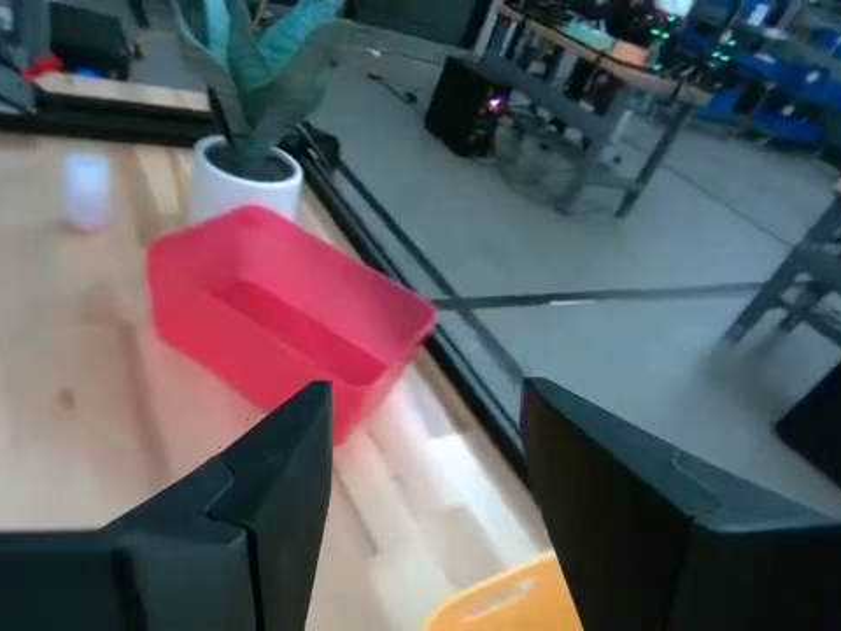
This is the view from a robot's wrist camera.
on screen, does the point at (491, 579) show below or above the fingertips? Below.
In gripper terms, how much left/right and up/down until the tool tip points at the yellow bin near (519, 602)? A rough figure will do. Right: 5 cm / down: 17 cm.
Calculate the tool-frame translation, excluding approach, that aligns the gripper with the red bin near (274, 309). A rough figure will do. Left: 10 cm / down: 11 cm.
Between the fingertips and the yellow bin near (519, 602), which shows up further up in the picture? The fingertips.
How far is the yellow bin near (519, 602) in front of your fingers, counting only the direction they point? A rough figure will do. Approximately 12 cm.
